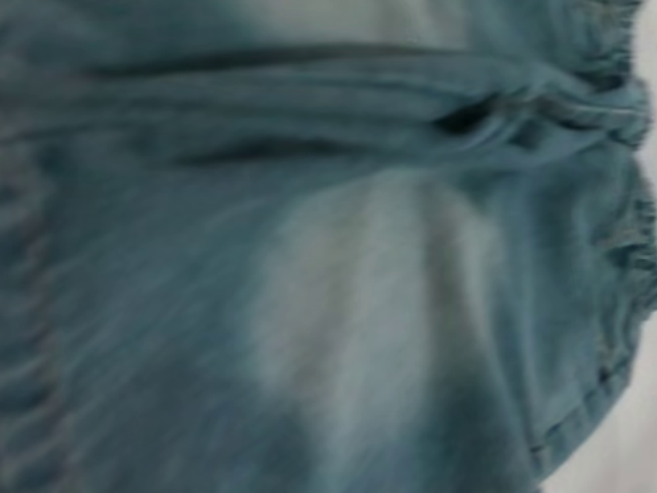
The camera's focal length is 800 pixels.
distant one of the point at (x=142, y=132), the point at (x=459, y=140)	The point at (x=459, y=140)
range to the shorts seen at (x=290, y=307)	0.256 metres
